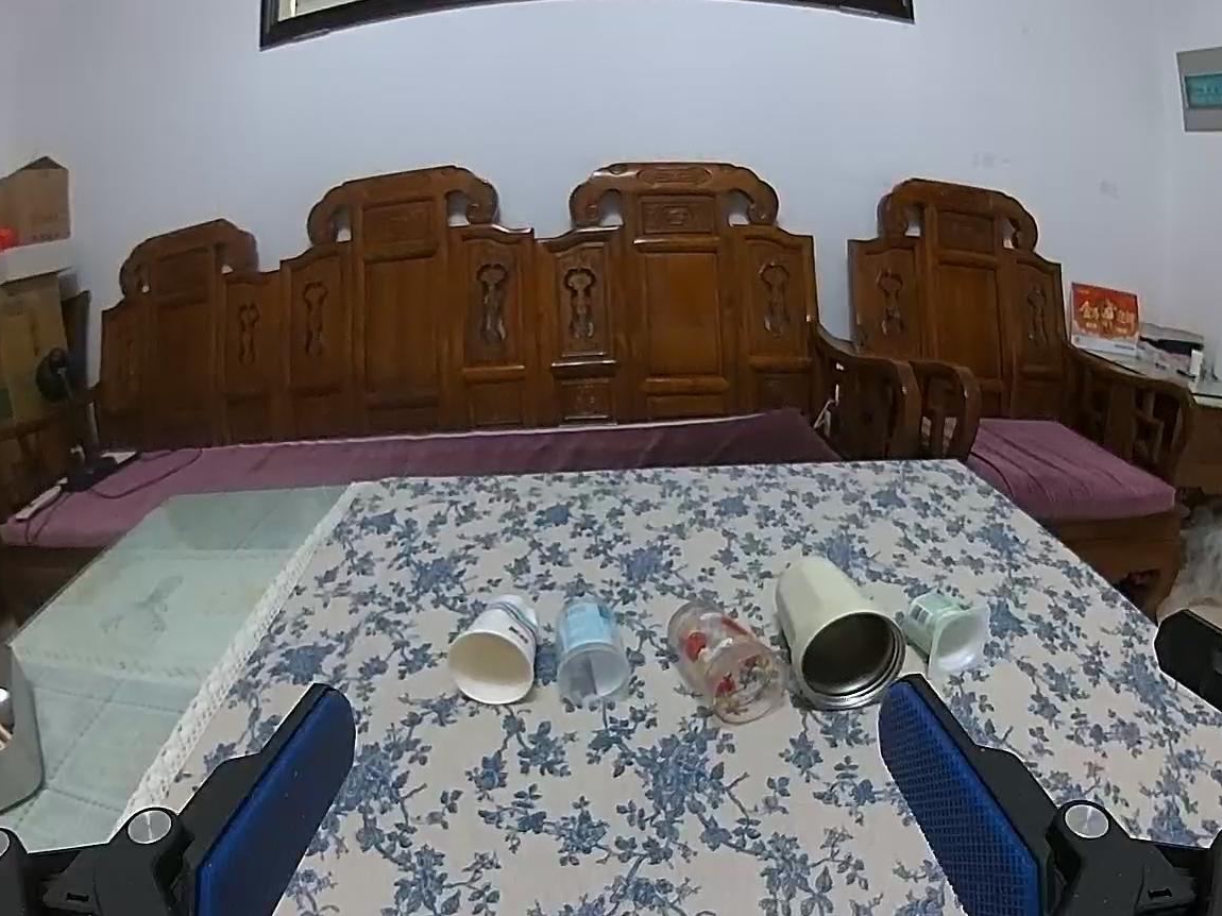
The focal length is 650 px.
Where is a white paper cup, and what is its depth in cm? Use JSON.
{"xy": [492, 659], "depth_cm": 50.7}
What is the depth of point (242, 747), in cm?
44.6
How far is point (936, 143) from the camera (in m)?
1.45
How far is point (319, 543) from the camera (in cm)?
78.0
